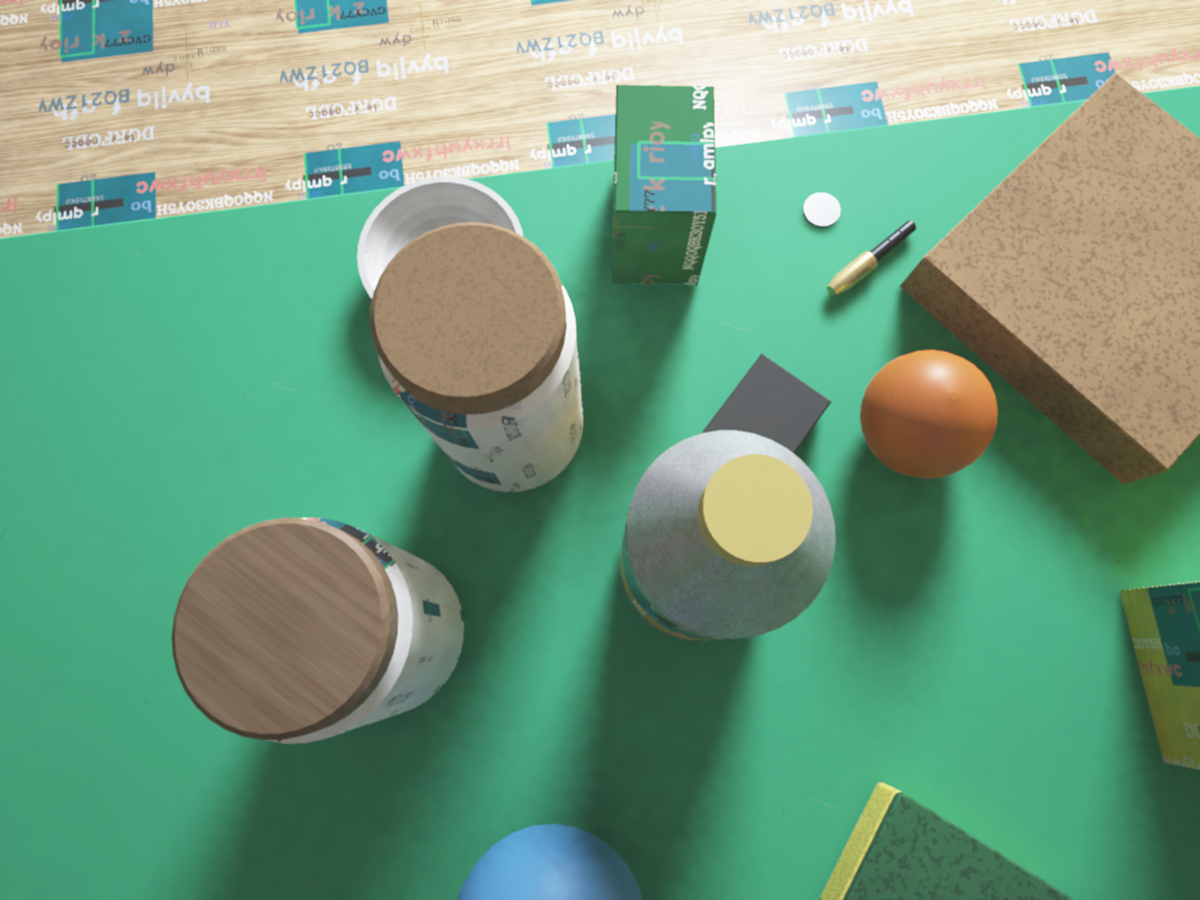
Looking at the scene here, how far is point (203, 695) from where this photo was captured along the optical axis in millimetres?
240

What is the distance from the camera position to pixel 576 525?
37.9 cm

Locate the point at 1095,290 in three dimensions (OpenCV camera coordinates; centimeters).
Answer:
(22.7, -7.3, 37.2)

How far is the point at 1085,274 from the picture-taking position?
0.374m

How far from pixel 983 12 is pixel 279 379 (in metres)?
1.317

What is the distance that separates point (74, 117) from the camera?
1222 millimetres

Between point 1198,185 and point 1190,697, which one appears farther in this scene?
point 1198,185

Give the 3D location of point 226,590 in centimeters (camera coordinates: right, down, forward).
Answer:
(-11.4, 4.3, 24.7)

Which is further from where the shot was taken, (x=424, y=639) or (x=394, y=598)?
(x=424, y=639)

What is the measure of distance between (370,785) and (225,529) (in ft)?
0.442

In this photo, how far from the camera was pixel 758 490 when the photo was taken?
0.223 metres

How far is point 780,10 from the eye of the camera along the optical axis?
1.264m

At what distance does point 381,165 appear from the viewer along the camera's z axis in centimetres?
120.2

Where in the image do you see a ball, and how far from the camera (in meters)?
(928, 414), 0.336 meters

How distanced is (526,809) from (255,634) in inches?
6.40

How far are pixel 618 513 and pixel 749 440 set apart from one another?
0.123 metres

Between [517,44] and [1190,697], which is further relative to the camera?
[517,44]

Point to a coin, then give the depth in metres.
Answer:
(821, 210), 0.415 metres

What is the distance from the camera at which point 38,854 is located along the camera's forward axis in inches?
13.65
